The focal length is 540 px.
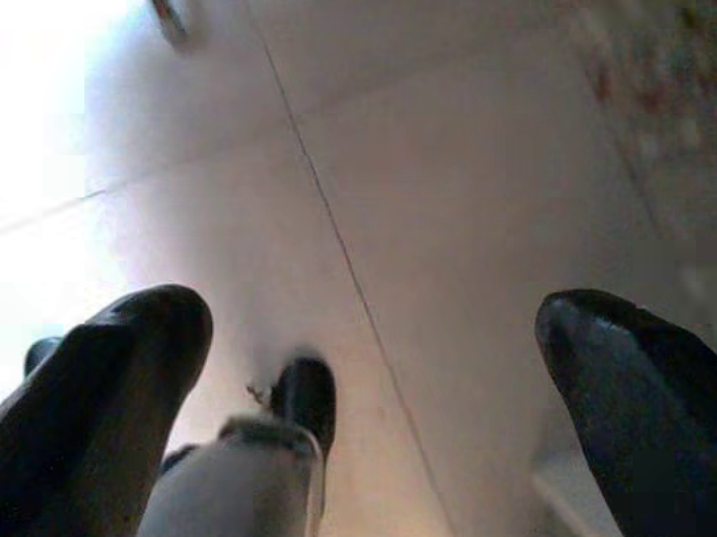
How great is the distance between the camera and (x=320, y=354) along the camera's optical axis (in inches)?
24.32

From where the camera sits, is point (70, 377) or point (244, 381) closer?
point (70, 377)

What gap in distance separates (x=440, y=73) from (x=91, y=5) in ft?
1.427

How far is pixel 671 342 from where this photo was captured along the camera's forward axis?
0.074 m

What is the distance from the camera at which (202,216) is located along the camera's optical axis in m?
0.623

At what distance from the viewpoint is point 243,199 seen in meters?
0.625

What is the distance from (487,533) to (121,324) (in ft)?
2.102

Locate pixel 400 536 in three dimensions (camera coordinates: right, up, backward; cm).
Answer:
(4.7, -30.6, -61.5)

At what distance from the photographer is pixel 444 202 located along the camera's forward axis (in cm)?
63.0

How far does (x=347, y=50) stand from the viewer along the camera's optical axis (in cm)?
63.5

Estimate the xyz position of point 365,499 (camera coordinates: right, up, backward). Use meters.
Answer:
(0.008, -0.264, -0.614)

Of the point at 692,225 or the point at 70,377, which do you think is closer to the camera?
the point at 70,377

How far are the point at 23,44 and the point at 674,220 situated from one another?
82.1cm

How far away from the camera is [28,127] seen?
2.045ft

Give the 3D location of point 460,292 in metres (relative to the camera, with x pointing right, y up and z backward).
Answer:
(0.118, -0.028, -0.625)

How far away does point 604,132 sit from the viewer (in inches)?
25.70

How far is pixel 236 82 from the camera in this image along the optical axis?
62.9 centimetres

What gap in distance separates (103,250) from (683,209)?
697 millimetres

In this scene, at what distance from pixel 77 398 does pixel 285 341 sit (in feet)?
1.848

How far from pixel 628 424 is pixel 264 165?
58.8cm
